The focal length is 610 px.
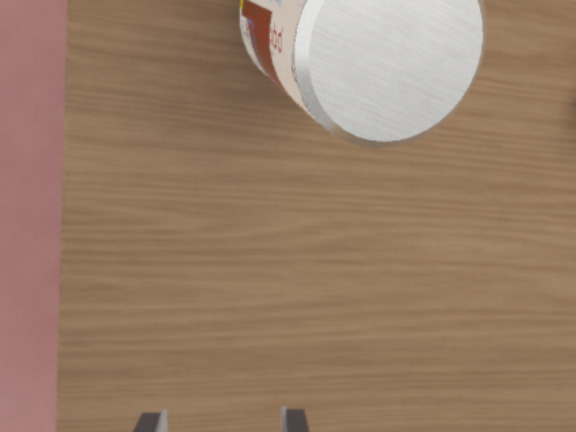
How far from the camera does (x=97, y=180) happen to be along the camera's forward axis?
32.1 centimetres

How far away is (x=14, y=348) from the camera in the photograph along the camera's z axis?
1.21m

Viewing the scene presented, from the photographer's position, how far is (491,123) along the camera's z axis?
14.53 inches

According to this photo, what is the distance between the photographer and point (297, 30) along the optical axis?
0.21 m

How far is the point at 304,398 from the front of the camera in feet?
1.38

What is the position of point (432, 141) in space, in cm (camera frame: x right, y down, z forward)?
(8.5, -4.4, 36.3)

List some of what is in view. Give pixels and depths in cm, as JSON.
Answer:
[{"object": "can", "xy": [367, 31], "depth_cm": 21.3}]

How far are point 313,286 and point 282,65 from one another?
0.18 metres

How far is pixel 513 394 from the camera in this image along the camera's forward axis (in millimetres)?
474

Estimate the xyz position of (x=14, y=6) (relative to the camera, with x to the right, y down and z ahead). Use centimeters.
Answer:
(-43.2, -33.1, 96.8)

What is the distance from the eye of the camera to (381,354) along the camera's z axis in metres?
0.42

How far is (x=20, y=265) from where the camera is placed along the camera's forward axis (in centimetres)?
114.3
